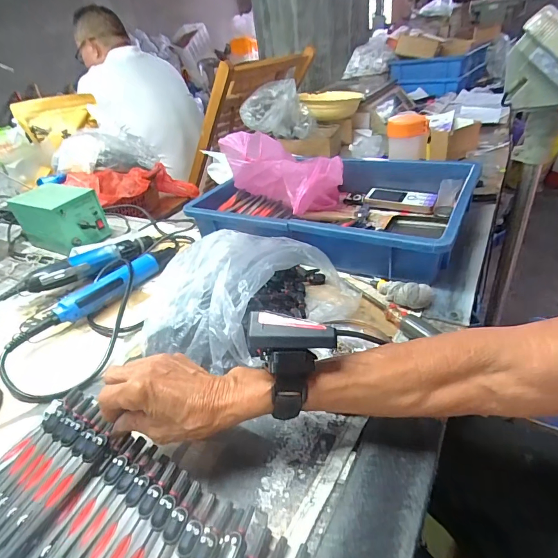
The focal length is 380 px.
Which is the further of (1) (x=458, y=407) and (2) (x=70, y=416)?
(2) (x=70, y=416)

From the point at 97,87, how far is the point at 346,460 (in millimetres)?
1558

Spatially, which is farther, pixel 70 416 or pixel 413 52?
pixel 413 52

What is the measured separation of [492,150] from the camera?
2.852 feet

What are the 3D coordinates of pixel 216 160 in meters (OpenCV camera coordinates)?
(-0.140, -0.264, 0.847)

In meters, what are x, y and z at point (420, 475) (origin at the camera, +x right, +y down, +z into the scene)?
(0.109, 0.152, 0.295)

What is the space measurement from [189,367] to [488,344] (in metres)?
0.238

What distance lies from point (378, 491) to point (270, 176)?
1.620ft

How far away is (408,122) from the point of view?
71.8 cm

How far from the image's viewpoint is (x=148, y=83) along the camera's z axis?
1.437 metres

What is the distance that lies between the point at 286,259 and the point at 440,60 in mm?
1309

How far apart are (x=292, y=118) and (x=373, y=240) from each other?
24.64 inches

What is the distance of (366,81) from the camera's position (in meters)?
1.502

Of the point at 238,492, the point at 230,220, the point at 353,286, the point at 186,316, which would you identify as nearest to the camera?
the point at 238,492

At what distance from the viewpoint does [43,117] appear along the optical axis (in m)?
1.099

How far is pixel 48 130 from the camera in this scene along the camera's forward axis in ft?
3.603

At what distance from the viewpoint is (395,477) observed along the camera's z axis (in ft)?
0.974

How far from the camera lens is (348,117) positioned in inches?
41.14

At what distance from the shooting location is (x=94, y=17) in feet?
4.723

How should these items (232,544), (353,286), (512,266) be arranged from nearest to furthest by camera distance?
(232,544) → (353,286) → (512,266)

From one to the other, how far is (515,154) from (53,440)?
2.973ft

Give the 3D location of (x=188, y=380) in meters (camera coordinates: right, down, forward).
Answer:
(-0.074, 0.084, 0.313)

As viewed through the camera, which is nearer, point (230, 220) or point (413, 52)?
point (230, 220)
